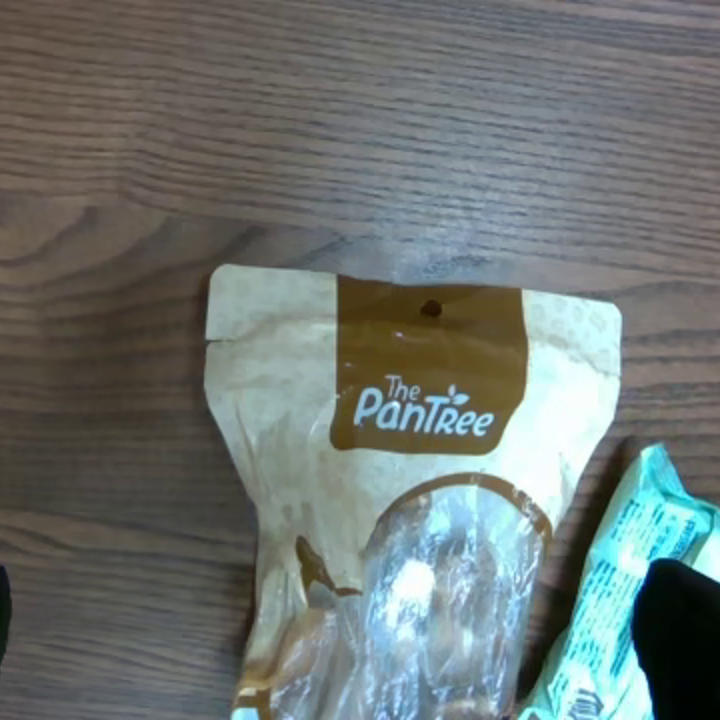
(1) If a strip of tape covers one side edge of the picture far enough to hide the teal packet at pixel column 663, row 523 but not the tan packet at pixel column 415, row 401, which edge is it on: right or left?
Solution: Right.
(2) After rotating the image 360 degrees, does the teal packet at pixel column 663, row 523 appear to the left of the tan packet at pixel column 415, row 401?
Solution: No.
